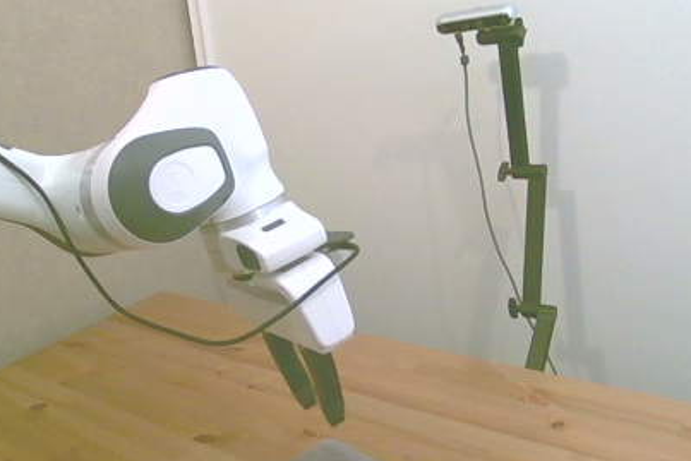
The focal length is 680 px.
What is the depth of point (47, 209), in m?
0.58
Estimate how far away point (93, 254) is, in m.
0.62
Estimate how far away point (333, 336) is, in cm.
55.1
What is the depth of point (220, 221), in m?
0.59
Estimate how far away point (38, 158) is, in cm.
58.9
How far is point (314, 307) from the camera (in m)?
0.55
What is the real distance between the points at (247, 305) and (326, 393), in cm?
11.5
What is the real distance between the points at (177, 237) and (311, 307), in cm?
12.1
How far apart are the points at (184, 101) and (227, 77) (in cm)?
4.9
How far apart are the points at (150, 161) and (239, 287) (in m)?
0.21
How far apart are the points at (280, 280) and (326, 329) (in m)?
0.06
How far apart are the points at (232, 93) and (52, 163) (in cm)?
17.0
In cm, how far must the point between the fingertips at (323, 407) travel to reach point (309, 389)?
2.4
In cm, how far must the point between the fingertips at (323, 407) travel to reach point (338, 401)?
3.2
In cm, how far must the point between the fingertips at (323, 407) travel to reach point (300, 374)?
3.8
